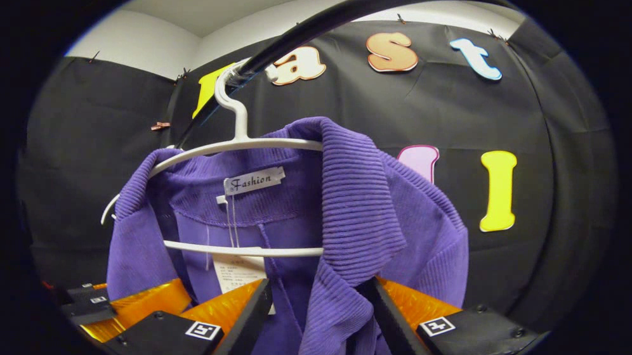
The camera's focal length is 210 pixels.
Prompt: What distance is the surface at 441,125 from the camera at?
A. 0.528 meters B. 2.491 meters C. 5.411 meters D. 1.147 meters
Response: A. 0.528 meters

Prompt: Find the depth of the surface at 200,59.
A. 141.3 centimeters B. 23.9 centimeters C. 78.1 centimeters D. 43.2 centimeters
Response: A. 141.3 centimeters

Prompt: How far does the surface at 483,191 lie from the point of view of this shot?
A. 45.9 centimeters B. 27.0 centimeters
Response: A. 45.9 centimeters

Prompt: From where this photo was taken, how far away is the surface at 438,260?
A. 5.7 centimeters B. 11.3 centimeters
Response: B. 11.3 centimeters

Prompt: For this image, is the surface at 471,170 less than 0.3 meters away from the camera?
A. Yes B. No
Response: B. No

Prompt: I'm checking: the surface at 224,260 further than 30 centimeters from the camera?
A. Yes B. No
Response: B. No

